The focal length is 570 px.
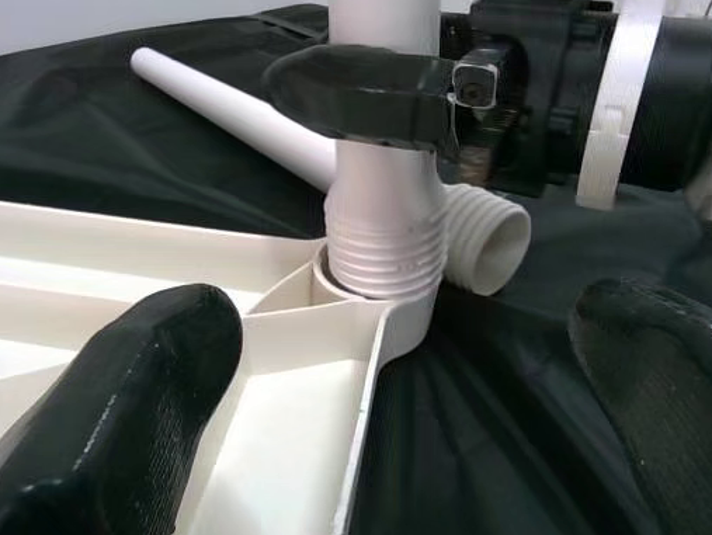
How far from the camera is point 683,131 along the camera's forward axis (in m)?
0.133

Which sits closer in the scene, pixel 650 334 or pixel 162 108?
pixel 650 334

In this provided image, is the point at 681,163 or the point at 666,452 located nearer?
the point at 666,452

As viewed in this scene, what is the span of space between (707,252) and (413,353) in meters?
0.153

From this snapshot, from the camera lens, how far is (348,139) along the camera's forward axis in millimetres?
172

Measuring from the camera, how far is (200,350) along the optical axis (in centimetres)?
8.3

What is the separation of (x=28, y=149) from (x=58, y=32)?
0.199 metres

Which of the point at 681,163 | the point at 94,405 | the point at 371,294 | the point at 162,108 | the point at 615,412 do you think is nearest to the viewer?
the point at 94,405

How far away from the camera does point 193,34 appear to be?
1.552 feet

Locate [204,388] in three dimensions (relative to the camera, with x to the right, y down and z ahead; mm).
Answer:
(-23, 18, 85)

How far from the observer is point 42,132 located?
29.9 centimetres

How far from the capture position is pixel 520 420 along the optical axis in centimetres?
17.8

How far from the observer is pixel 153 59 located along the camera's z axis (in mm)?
369

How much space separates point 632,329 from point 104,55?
430mm

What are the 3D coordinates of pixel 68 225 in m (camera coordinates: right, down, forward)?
(-0.112, -0.016, 0.217)

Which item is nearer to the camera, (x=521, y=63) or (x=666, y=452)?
(x=666, y=452)

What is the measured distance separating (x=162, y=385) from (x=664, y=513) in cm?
6.8

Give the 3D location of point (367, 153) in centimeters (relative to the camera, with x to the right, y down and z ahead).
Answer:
(0.4, -3.5, 17.2)

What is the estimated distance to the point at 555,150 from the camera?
14.5cm

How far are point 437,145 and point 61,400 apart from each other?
0.371 feet

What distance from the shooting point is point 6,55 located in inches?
15.60

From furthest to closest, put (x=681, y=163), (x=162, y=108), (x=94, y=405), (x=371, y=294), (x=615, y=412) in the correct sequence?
(x=162, y=108) → (x=371, y=294) → (x=681, y=163) → (x=615, y=412) → (x=94, y=405)

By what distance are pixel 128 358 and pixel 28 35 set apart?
17.56 inches
